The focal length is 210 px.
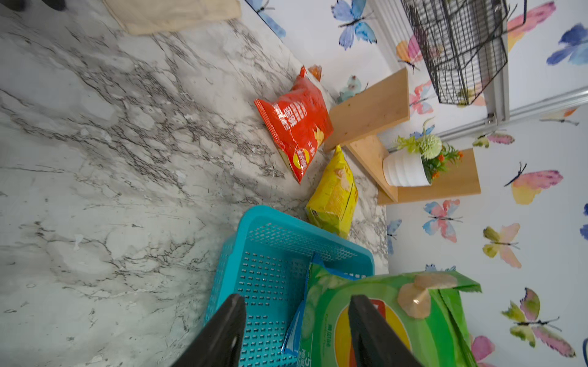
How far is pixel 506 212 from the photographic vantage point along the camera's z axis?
2.124 ft

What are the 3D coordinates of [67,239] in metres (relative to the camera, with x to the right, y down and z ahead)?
(-0.233, 0.050, 0.209)

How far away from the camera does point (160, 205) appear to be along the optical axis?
27.2 cm

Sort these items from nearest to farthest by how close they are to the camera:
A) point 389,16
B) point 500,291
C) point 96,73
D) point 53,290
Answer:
1. point 53,290
2. point 96,73
3. point 389,16
4. point 500,291

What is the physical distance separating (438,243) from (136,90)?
91.7 centimetres

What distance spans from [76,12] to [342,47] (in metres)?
0.51

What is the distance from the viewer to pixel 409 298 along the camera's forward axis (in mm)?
177

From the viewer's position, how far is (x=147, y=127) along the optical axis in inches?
10.82

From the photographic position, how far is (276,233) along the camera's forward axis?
32.1 cm

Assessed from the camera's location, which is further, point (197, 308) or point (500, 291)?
point (500, 291)

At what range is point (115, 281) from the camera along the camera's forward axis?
22.9 centimetres

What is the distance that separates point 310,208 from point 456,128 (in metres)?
0.73

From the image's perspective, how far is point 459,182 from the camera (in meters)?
0.64

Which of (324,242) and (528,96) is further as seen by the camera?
(528,96)

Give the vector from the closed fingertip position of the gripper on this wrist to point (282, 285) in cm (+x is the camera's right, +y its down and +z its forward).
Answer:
(-2.7, 12.3, 29.3)

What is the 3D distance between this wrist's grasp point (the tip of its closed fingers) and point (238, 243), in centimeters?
15.3

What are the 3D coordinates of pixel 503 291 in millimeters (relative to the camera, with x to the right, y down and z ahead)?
(601, 282, 597)

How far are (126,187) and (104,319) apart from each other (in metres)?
0.14

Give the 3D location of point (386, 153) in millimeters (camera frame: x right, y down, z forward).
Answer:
(316, -109, 723)

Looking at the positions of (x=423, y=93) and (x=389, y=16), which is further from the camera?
(x=423, y=93)

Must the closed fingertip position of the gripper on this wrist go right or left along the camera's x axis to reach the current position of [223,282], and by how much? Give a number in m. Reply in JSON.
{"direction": "left", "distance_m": 0.077}

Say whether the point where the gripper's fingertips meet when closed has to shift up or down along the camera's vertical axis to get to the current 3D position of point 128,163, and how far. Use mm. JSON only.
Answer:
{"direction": "up", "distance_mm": 78}

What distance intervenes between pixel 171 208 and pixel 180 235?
3.6cm

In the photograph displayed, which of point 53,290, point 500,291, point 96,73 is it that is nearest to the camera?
point 53,290

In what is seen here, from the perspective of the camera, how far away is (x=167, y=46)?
31.0 cm

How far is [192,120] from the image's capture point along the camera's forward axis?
0.32 m

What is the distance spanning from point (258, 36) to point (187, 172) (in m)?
0.34
